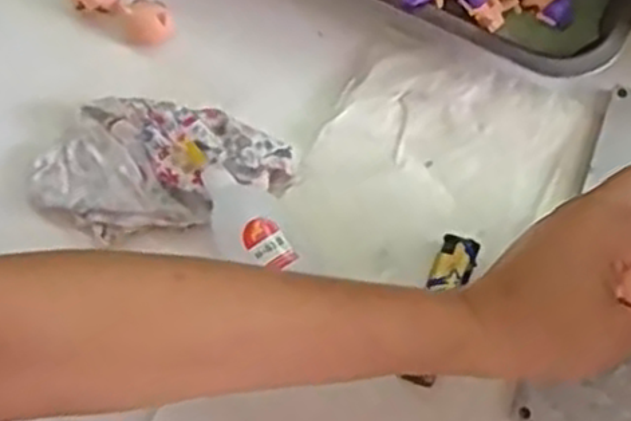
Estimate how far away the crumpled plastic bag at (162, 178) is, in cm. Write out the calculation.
Endpoints: (30, 200), (292, 151)
True size ≈ 14.7 cm
Size in the image = √((292 - 30)² + (200 - 151)²) = 267 px
Focal length ≈ 930 px
Depth = focal length · true size / size in the image = 930 · 14.7 / 267 = 51.2 cm
